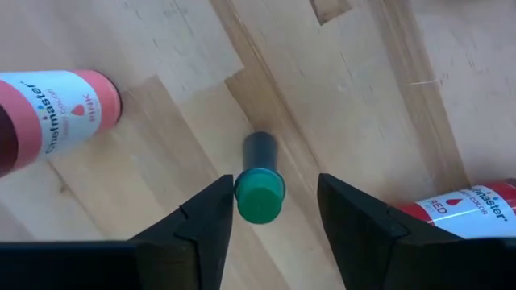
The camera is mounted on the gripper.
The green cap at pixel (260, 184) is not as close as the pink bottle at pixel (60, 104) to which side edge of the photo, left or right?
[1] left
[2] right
1
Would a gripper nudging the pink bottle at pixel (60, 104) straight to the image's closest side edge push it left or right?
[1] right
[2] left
2
